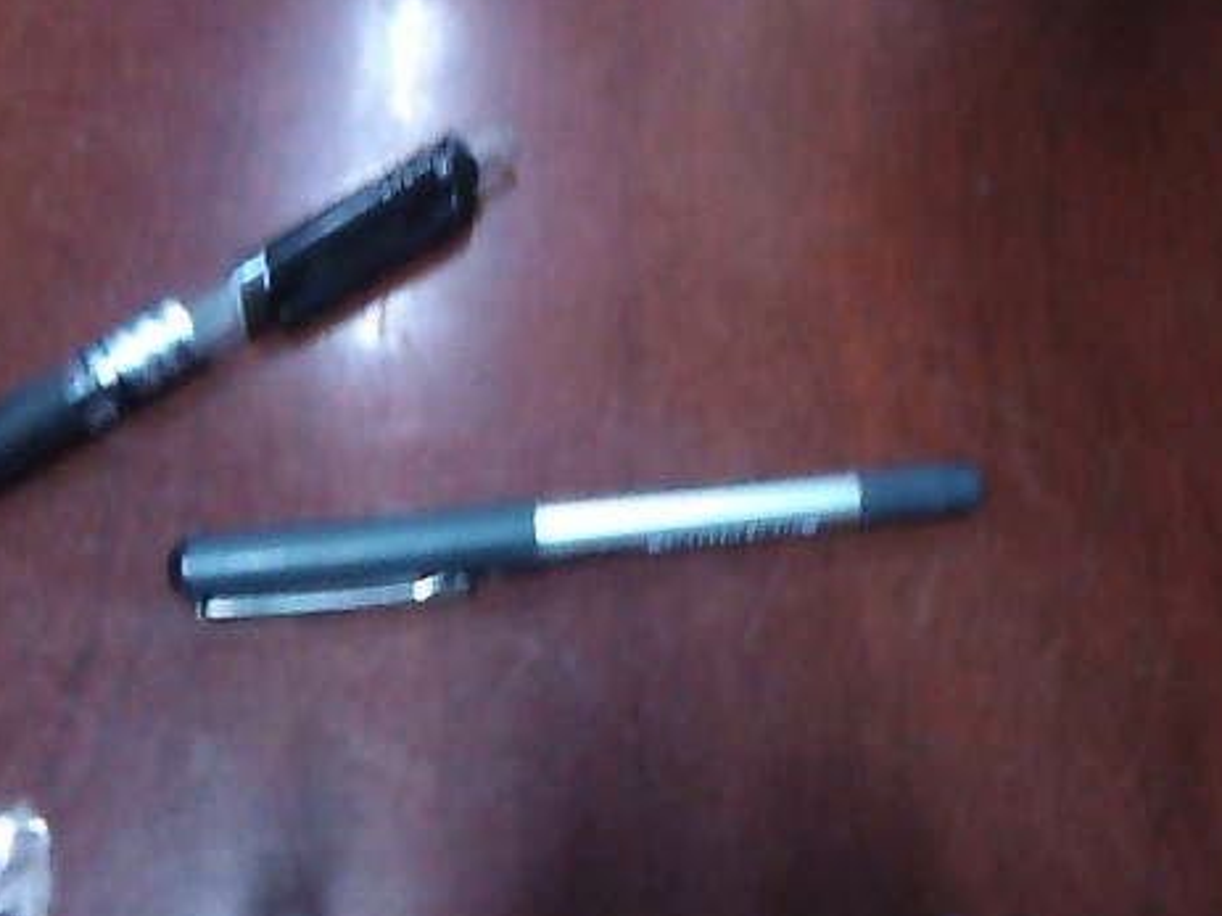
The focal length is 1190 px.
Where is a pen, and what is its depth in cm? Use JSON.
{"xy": [407, 558], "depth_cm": 19.5}
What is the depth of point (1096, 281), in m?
0.238
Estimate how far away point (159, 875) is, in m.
0.184
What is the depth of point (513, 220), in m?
0.234
